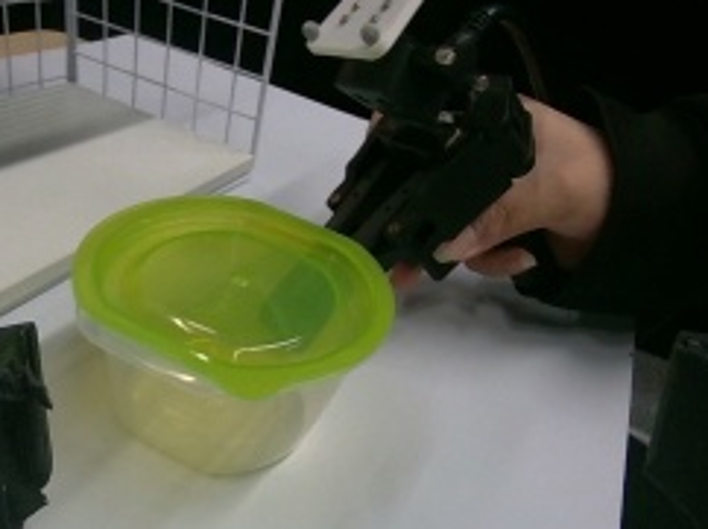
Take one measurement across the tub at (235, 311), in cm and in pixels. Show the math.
Actual span ≈ 9.9 cm
Edge pixels: (124, 421), (294, 216)
Apparent span = √((294 - 124)² + (421 - 216)²) = 266 px
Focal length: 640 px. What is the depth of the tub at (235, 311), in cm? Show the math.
Distance from the camera = focal length × actual span / apparent span = 640 × 9.9 / 266 = 23.8 cm
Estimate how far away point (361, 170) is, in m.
0.288
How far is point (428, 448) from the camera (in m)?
0.249
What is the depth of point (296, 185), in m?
0.419
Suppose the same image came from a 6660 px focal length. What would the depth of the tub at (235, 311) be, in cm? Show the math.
Distance from the camera = focal length × actual span / apparent span = 6660 × 9.9 / 266 = 247.9 cm
